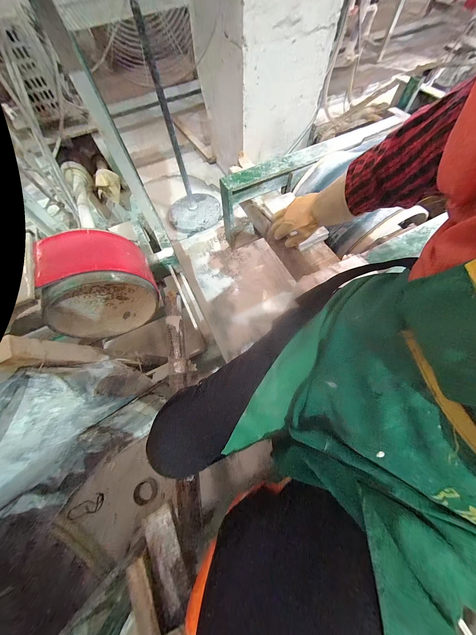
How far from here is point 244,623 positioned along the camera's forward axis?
0.251 metres

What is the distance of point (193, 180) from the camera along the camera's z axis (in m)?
1.706

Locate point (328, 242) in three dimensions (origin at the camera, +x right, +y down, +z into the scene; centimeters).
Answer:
(26.3, -21.8, 58.7)

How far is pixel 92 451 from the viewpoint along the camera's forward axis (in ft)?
2.910

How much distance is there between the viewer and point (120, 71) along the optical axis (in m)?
1.786

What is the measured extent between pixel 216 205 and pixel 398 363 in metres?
1.585

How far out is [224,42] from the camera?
3.325 feet

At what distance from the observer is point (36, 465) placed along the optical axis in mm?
657

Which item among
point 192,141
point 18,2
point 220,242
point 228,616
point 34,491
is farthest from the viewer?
point 192,141

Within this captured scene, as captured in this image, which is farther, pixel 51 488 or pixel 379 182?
pixel 51 488

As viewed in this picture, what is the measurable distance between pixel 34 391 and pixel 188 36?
2658mm

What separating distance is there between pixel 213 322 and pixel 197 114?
87.47 inches

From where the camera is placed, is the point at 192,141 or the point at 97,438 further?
the point at 192,141

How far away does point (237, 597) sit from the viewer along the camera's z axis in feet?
0.897

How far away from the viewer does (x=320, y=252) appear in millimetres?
570

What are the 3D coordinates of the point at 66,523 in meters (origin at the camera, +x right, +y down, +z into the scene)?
(-0.685, 0.824, 0.810)

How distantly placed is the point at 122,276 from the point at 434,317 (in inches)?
22.05

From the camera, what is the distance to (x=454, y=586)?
17.3 centimetres

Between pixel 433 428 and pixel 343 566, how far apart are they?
1.180ft

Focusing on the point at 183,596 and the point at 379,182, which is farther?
the point at 183,596

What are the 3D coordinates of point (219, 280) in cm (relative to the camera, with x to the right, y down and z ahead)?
(-12.0, -23.7, 131.5)

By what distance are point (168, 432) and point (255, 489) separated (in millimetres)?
263

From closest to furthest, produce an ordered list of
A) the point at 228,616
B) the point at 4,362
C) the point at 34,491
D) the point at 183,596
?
1. the point at 228,616
2. the point at 4,362
3. the point at 183,596
4. the point at 34,491
